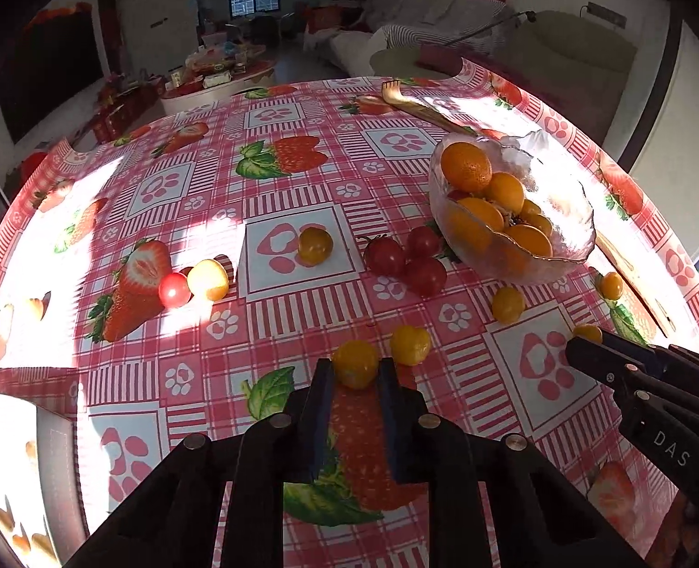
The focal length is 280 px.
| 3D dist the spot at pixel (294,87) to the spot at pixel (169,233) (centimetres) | 34.2 |
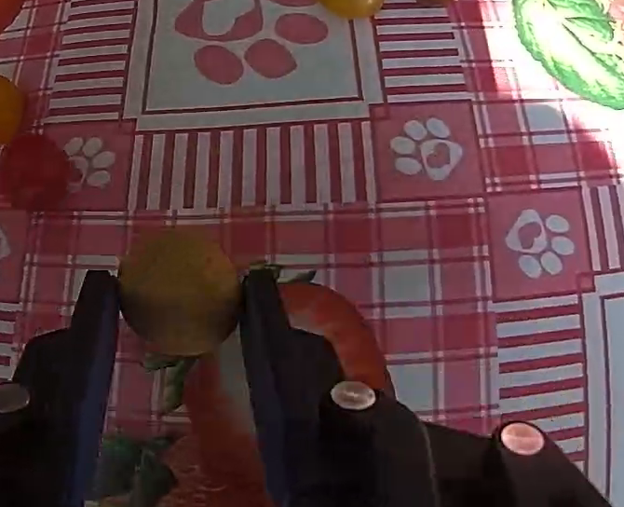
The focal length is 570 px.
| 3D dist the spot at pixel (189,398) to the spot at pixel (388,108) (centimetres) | 9.4 |
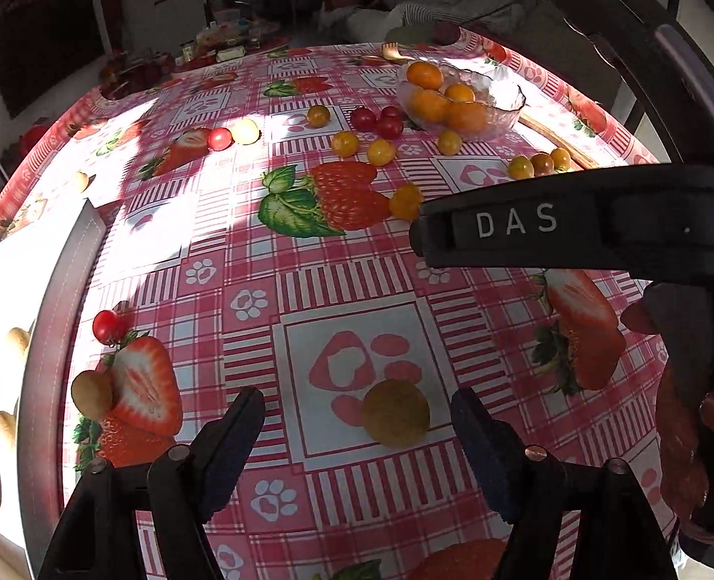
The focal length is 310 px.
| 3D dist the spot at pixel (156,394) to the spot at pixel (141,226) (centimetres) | 13.2 |
